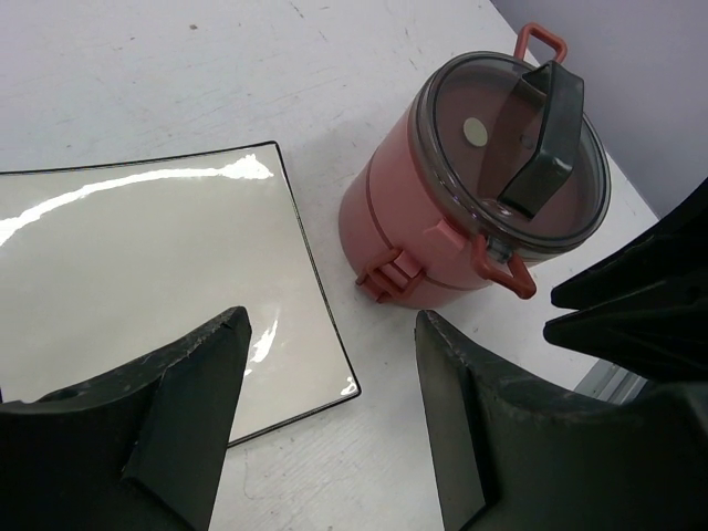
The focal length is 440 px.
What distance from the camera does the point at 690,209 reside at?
175 mm

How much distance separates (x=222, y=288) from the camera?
32.9cm

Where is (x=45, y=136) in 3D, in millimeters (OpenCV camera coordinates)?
(-223, -99, 320)

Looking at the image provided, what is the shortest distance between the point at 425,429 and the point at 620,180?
416 millimetres

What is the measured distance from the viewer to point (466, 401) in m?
0.09

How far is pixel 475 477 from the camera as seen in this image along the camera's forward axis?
8.1 centimetres

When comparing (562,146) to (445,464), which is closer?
(445,464)

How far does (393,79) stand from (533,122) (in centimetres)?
23.0

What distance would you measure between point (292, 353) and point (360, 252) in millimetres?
95

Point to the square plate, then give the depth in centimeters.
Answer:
(133, 277), 31.0 centimeters

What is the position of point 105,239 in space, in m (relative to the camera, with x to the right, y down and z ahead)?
(-0.173, -0.022, 0.311)

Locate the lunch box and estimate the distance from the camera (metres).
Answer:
(443, 221), 0.255 metres

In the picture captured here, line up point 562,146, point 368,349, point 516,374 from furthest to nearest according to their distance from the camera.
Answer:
1. point 368,349
2. point 562,146
3. point 516,374

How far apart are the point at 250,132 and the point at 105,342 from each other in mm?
208

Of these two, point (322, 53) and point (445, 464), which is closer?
point (445, 464)

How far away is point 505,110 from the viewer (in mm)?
294

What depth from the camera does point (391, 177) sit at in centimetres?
28.6

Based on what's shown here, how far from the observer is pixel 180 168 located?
1.128ft

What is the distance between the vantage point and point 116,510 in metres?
0.07
